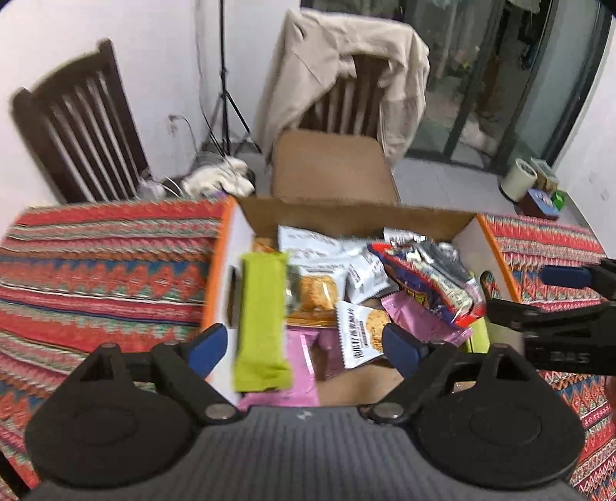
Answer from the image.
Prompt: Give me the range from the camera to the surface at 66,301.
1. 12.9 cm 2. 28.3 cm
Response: 2.

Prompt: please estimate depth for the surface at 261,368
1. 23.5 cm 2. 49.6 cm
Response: 1.

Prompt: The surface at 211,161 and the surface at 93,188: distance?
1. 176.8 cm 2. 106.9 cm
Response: 2.

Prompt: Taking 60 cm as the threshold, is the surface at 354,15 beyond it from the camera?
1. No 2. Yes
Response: 2.

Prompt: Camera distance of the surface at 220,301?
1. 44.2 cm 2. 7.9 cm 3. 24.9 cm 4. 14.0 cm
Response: 3.

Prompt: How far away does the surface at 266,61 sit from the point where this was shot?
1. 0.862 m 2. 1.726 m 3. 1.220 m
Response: 3.

